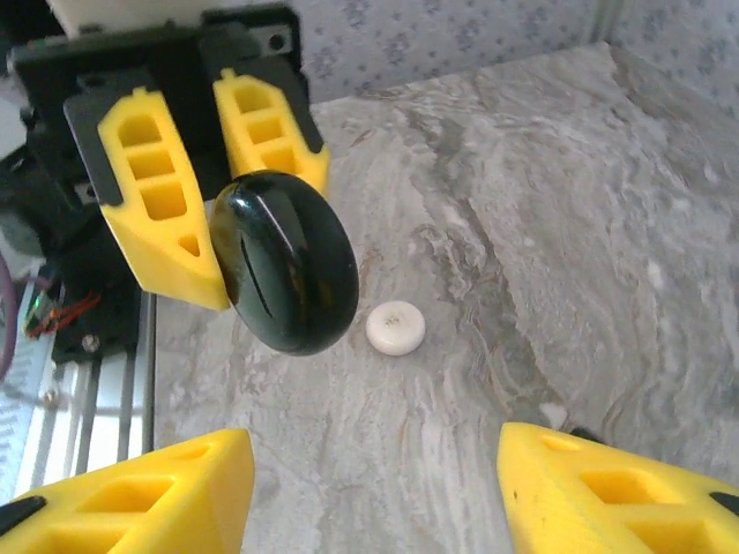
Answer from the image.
Which object, the surface at (226, 403) or the surface at (613, 465), has more distance to the camera?
the surface at (226, 403)
Let me know the depth of the surface at (626, 311). [centimeters]
38.5cm
Which one's further back, the surface at (263, 522) or the surface at (554, 373)?
the surface at (554, 373)
Depth estimate for the surface at (356, 68), please. [centimeters]
69.3cm
Distance from camera to the surface at (39, 170): does it exceed 20cm?
yes
